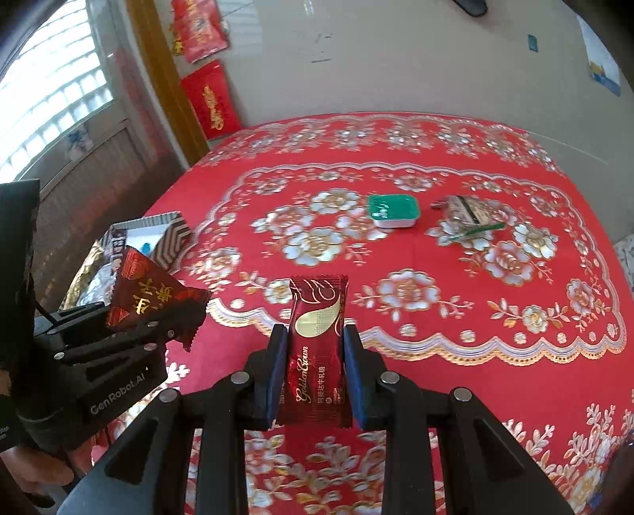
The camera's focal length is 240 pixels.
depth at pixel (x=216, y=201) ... 36.1 cm
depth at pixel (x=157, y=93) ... 48.9 cm
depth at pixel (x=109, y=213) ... 48.4 cm
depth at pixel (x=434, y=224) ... 23.5 cm
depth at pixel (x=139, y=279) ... 12.5 cm
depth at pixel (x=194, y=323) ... 15.0 cm
